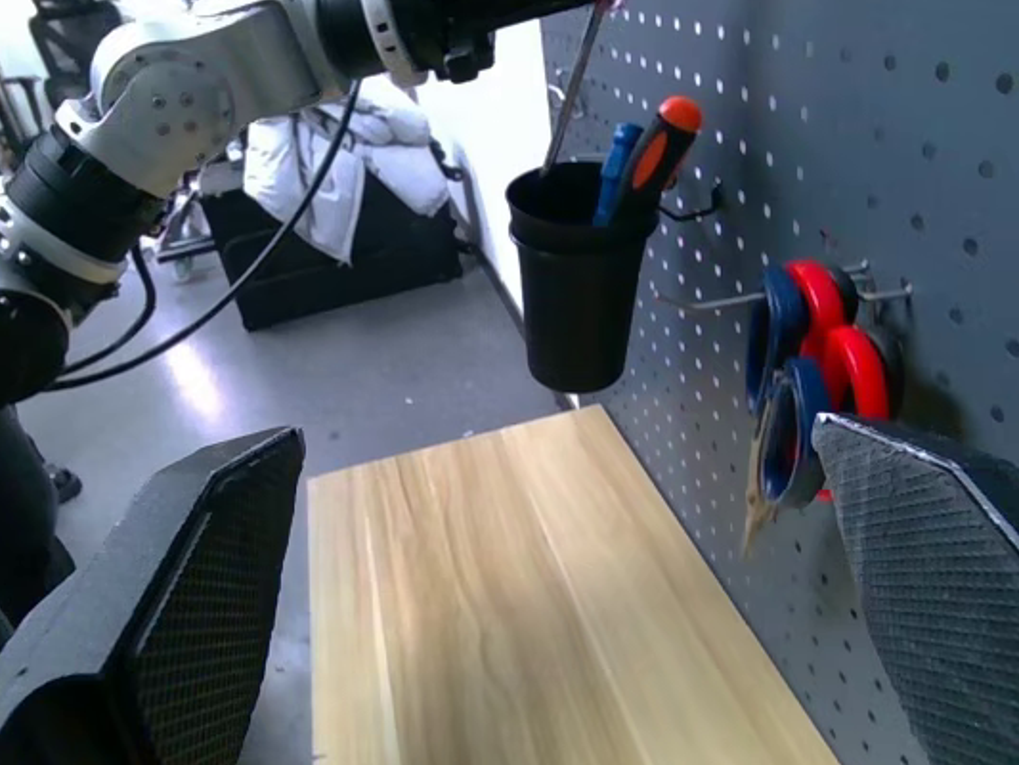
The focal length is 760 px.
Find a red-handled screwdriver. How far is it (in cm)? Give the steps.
Pixel: (662, 148)
Opposite edges: (624, 213), (689, 99)
Size in pixels = √((689 - 624)² + (213 - 99)²) = 131 px
True size ≈ 5.9 cm
Depth = focal length · true size / size in pixels = 760 · 5.9 / 131 = 34.2 cm
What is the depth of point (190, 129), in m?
0.330
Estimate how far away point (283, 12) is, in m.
0.326
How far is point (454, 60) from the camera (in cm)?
32.7
